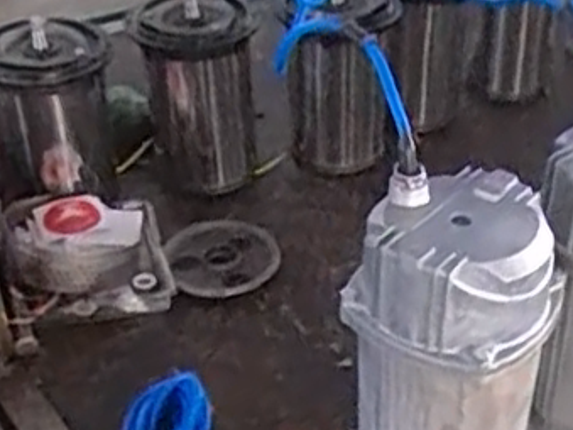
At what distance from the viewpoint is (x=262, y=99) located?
1.17 metres

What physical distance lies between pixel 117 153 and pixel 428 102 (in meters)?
0.41

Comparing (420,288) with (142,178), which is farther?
(142,178)

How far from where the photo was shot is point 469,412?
0.63 m

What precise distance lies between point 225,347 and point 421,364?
0.39 meters

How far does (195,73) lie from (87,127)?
13.3cm

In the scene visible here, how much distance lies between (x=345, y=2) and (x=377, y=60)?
522mm

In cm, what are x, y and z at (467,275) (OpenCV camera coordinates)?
(10.8, 3.6, 58.9)

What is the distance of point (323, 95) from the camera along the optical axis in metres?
1.19

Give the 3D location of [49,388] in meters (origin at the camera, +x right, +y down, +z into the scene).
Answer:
(-0.215, 0.158, 0.922)

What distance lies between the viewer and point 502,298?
23.49 inches

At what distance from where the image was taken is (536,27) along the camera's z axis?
135.4cm

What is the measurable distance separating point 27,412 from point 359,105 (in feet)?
1.75

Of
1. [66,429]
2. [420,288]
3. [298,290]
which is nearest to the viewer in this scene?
[420,288]

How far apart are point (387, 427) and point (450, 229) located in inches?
5.91

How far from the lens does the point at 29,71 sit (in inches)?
40.67

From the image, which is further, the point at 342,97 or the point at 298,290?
the point at 342,97

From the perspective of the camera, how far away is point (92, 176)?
113.7 cm

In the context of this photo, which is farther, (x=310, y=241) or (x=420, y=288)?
(x=310, y=241)

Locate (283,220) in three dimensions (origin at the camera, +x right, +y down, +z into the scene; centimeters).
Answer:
(-0.4, 0.7, 119.3)

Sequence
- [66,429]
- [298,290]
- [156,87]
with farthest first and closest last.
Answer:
[156,87] > [298,290] > [66,429]

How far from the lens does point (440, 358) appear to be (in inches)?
23.82

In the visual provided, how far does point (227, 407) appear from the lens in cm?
90.8
